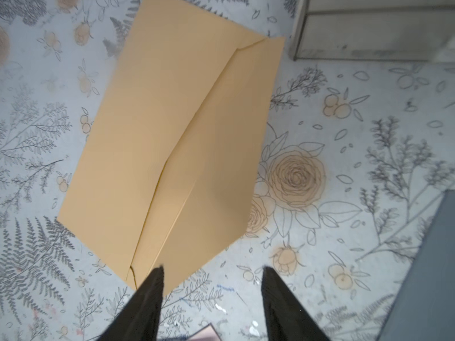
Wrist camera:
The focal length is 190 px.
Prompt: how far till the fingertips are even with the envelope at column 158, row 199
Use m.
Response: around 0.073 metres

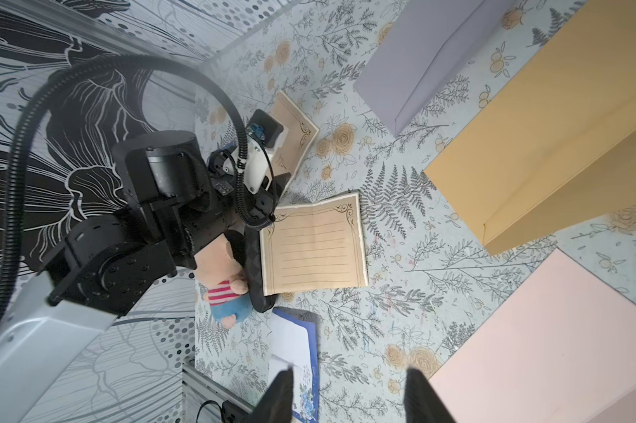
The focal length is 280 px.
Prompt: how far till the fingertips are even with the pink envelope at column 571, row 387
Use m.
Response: around 0.110 metres

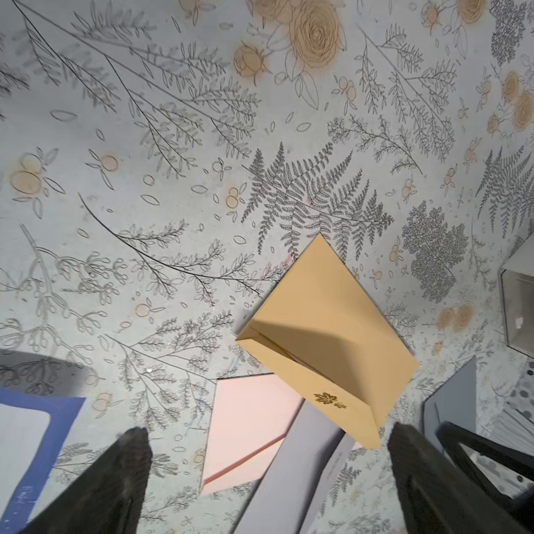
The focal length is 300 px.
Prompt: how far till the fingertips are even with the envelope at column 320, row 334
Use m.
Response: around 0.161 metres

